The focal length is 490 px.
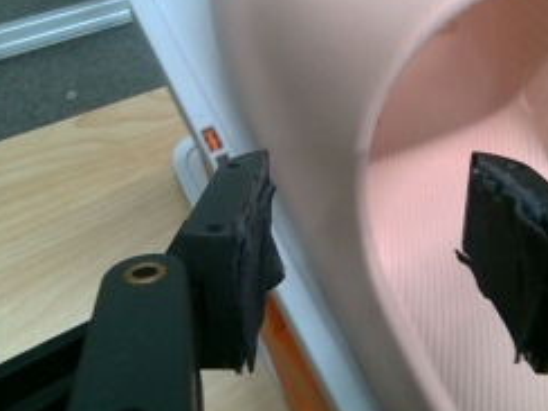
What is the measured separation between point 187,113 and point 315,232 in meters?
0.066

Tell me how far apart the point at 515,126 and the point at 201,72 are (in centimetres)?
12.4

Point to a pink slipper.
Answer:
(407, 61)

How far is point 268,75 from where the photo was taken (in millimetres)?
161

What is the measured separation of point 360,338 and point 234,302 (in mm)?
78

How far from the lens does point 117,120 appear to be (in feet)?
1.202

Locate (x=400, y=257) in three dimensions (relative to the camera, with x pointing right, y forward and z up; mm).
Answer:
(43, 162, -17)

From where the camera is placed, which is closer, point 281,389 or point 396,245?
point 396,245

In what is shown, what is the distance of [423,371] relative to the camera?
0.426 feet

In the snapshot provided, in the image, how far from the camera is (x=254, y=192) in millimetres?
94

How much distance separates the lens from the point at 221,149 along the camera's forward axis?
0.174 metres

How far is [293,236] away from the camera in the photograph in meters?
0.165

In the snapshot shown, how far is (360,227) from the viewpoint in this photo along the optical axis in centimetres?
13.5

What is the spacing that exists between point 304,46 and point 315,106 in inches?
0.77

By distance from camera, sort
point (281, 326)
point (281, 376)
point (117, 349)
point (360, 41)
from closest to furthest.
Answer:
point (117, 349) → point (360, 41) → point (281, 326) → point (281, 376)

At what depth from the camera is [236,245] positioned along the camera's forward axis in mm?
79

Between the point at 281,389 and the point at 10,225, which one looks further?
the point at 10,225

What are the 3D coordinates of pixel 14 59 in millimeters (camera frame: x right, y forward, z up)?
(-567, 1114, 323)
